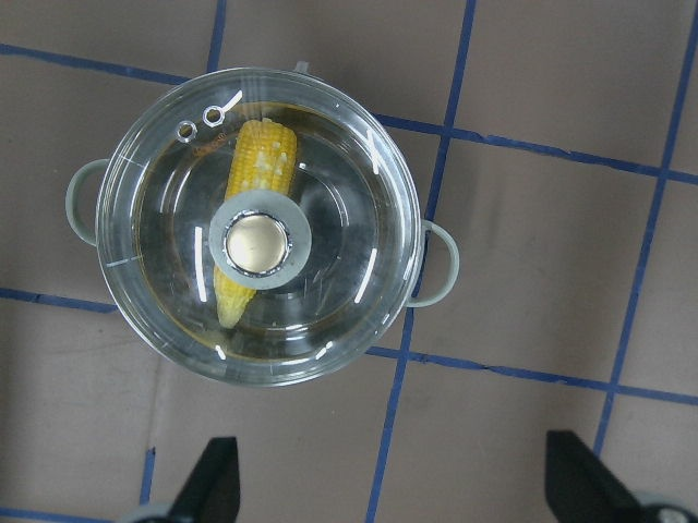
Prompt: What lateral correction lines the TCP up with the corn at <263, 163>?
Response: left: 86 mm

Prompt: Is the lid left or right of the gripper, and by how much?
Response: left: 71 mm

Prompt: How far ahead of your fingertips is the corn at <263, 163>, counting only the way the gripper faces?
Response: 274 mm

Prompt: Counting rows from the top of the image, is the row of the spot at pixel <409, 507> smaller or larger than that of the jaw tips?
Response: larger

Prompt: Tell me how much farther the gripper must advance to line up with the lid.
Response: 172 mm

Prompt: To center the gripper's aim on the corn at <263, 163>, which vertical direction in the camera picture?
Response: up

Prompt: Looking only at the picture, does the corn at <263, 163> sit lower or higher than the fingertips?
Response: higher

